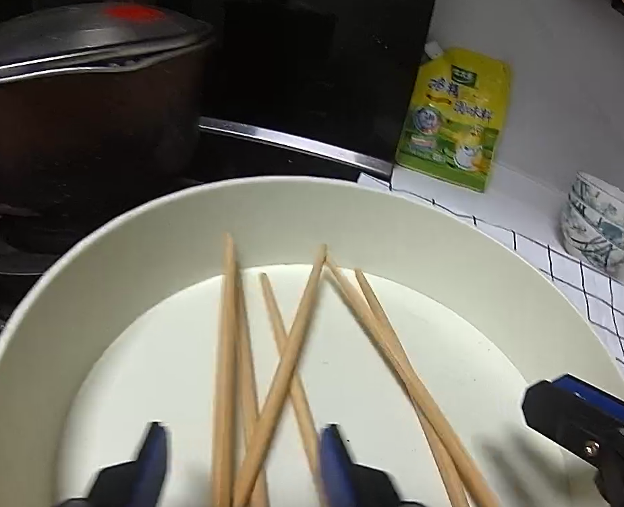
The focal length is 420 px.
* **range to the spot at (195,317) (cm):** 21.0
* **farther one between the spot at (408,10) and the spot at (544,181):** spot at (544,181)
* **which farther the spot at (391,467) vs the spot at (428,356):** spot at (428,356)
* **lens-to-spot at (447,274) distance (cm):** 25.5
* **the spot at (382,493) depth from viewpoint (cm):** 8.1
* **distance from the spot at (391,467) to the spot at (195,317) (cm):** 12.5
